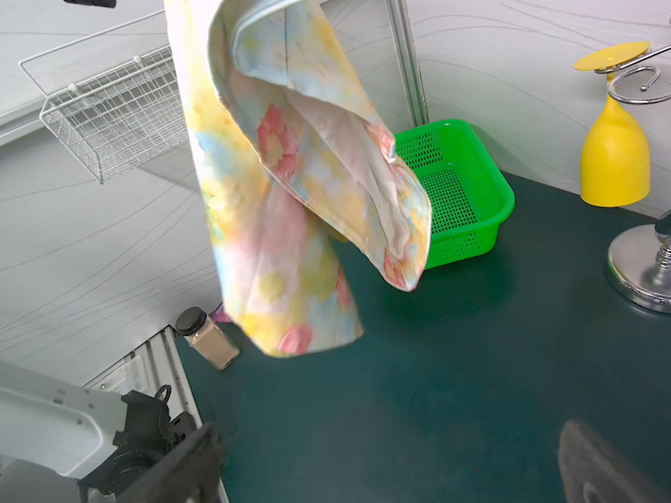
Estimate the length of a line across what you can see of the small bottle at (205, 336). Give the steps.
Actual span ≈ 11.0 cm
Edge pixels: (182, 313), (230, 361)
Span in the image = √((230 - 182)² + (361 - 313)²) = 68 px
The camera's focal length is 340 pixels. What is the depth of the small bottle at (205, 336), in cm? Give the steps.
Distance = focal length × actual span / span in the image = 340 × 11.0 / 68 = 55.0 cm
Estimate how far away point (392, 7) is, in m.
0.72
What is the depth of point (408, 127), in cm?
89.3
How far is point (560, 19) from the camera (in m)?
0.52
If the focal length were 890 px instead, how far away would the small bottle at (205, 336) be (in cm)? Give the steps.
Distance = focal length × actual span / span in the image = 890 × 11.0 / 68 = 144.0 cm
